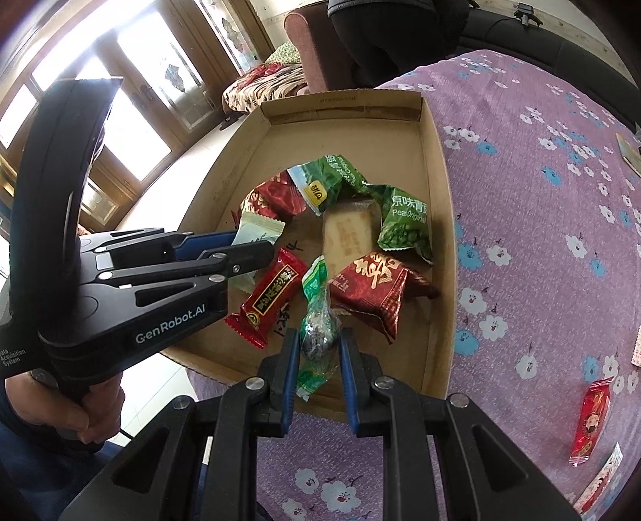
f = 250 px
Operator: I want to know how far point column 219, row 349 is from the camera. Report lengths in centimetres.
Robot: 16.8
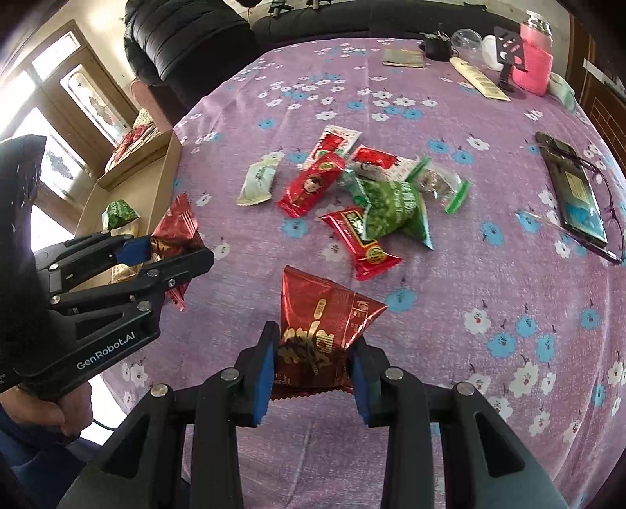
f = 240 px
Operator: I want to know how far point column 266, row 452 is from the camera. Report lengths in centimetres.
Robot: 12.2
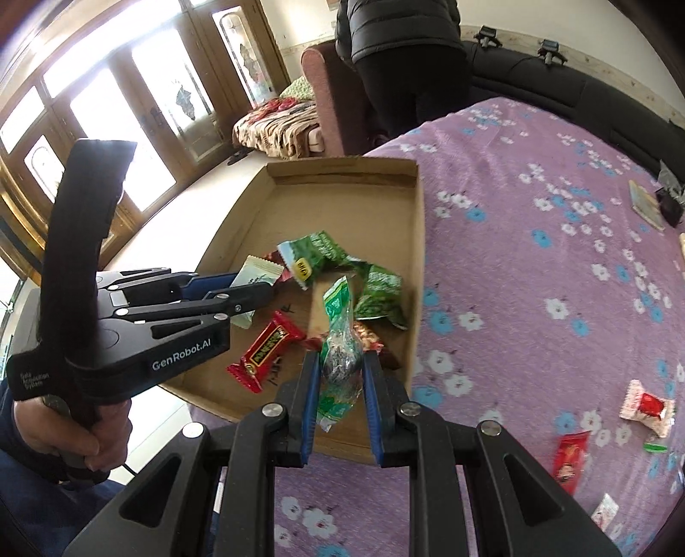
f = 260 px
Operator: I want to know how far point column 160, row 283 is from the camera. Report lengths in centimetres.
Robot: 14.5
